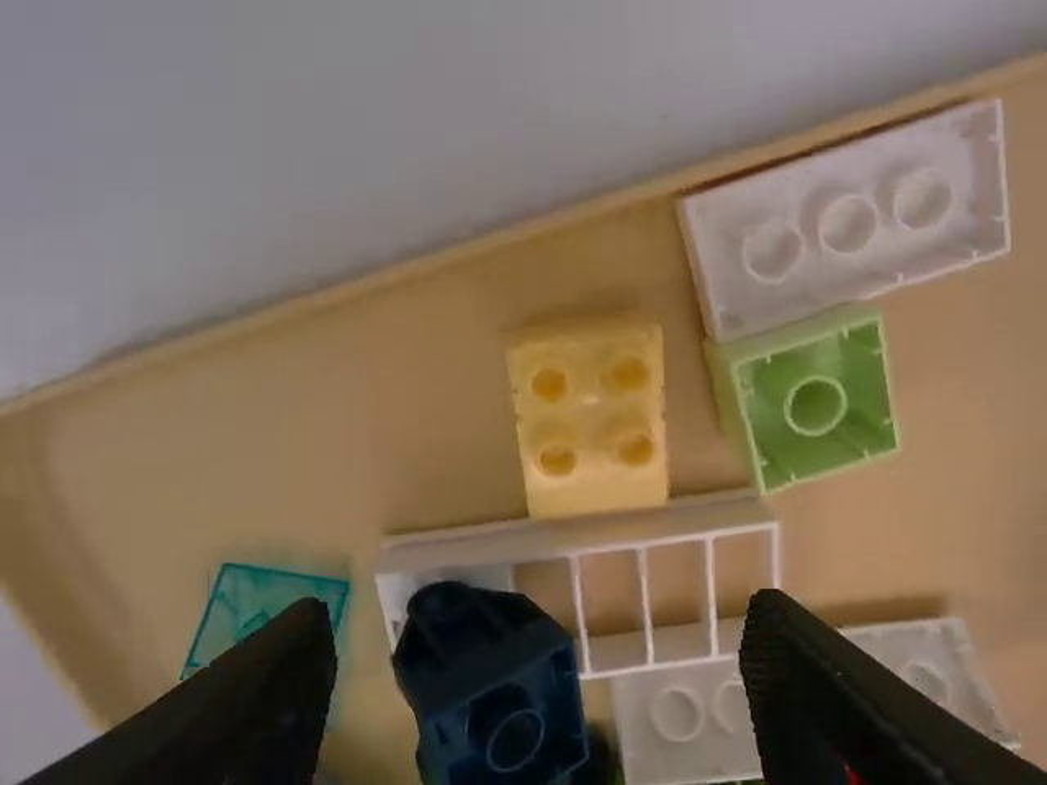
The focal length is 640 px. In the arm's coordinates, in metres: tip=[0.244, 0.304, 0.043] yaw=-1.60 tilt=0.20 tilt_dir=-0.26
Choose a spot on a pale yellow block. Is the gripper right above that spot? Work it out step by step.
Pale yellow block: pixel (593, 417)
Spot straight below the gripper: (529, 494)
Gap right in the image ~ 0.013 m
Gap up in the image ~ 0.018 m
Image right, in the arm's axes = (cos(yaw), sin(yaw)) = (cos(-1.60), sin(-1.60)) = (-0.029, -1.000)
Image up, in the arm's axes = (-sin(yaw), cos(yaw)) = (1.000, -0.029)
Move = gap right * image right + gap up * image up = 0.013 * (-0.029, -1.000) + 0.018 * (1.000, -0.029) = (0.018, -0.014) m
Target = tip + move = (0.244, 0.304) + (0.018, -0.014) = (0.262, 0.290) m
Distance to move = sqrt(0.018**2 + (-0.014)**2) = 0.023 m
Lined up (within 0.02 m)? 0.023 >= 0.02, so no
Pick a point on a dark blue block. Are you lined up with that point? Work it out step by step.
Dark blue block: pixel (499, 687)
Spot straight below the gripper: (529, 494)
Gap right in the image ~ -0.008 m
Gap up in the image ~ -0.031 m
Image right, in the arm's axes = (cos(yaw), sin(yaw)) = (cos(-1.60), sin(-1.60)) = (-0.029, -1.000)
Image up, in the arm's axes = (-sin(yaw), cos(yaw)) = (1.000, -0.029)
Move = gap right * image right + gap up * image up = -0.008 * (-0.029, -1.000) + (-0.031) * (1.000, -0.029) = (-0.031, 0.009) m
Target = tip + move = (0.244, 0.304) + (-0.031, 0.009) = (0.213, 0.313) m
Distance to move = sqrt((-0.031)**2 + 0.009**2) = 0.032 m
Lined up (within 0.02 m)? 0.032 >= 0.02, so no
